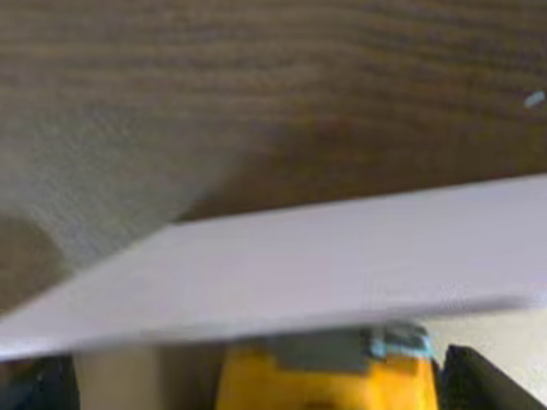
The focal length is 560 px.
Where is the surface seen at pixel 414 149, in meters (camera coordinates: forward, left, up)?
(0.168, -0.042, 0.017)

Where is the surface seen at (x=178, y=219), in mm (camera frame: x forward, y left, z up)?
(183, 32, -5)

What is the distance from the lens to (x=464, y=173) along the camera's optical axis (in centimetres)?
16.7

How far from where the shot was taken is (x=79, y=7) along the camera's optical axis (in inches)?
6.97

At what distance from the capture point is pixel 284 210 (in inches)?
6.97

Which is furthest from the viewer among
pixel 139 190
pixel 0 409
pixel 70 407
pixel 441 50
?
pixel 139 190

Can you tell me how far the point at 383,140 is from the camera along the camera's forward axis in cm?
16.9

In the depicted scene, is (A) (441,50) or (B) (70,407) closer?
(B) (70,407)

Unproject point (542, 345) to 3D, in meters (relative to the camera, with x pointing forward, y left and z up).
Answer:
(0.171, -0.080, -0.042)

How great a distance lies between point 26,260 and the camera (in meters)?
0.195

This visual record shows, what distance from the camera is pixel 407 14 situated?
0.534 feet

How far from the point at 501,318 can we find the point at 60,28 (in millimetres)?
168

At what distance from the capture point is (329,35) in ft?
0.548

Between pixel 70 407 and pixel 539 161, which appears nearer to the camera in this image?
pixel 70 407

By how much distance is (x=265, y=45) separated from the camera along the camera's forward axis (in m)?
0.170

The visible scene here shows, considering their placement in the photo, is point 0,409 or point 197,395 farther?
point 197,395

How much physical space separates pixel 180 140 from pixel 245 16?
4.5cm

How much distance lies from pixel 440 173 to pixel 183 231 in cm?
8.0

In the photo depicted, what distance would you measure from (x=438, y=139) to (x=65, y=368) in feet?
0.402

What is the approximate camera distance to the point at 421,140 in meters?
0.168

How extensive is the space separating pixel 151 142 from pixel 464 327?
114 mm

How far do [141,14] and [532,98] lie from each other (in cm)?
12.2

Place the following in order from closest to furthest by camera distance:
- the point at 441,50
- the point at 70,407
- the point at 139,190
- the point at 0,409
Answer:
the point at 0,409 < the point at 70,407 < the point at 441,50 < the point at 139,190
